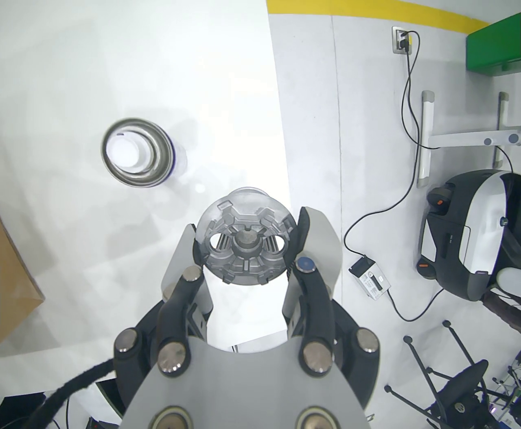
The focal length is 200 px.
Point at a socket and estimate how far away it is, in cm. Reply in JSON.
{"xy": [397, 30], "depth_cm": 78.8}
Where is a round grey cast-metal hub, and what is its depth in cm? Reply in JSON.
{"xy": [246, 221], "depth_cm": 10.3}
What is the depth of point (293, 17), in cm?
69.5
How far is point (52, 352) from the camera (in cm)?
24.9
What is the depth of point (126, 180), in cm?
12.1
